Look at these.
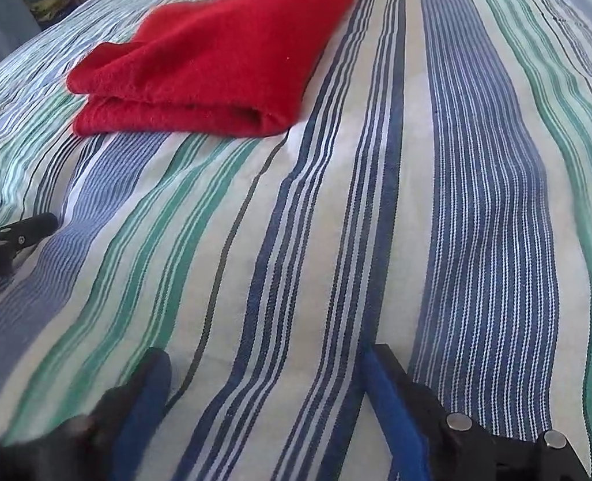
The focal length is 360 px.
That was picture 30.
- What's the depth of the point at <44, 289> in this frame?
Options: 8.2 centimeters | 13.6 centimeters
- 13.6 centimeters
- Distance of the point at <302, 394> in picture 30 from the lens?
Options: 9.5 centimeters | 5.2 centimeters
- 9.5 centimeters
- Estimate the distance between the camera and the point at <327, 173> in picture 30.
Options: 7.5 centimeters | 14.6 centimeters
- 14.6 centimeters
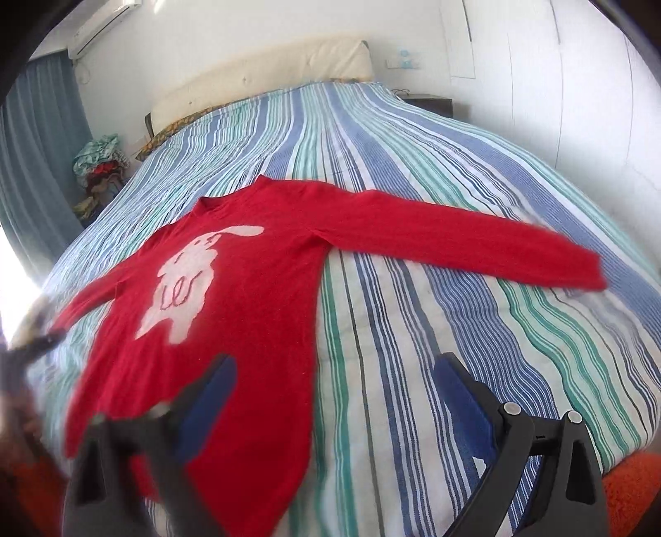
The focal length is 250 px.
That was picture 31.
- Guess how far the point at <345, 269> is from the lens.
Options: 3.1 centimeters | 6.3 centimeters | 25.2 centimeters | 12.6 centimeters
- 25.2 centimeters
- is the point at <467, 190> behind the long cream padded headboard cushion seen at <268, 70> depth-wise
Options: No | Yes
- No
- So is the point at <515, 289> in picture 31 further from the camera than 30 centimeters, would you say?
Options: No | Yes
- No
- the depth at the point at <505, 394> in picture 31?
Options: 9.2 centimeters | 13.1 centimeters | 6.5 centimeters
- 13.1 centimeters
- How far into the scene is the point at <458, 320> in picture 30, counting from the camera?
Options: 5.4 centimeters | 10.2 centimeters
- 10.2 centimeters
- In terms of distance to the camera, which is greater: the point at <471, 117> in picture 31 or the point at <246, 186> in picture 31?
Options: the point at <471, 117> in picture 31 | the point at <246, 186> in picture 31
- the point at <471, 117> in picture 31
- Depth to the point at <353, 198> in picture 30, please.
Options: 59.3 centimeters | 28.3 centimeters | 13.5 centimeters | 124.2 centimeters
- 13.5 centimeters
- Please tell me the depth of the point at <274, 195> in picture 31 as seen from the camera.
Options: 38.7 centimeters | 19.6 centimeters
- 38.7 centimeters
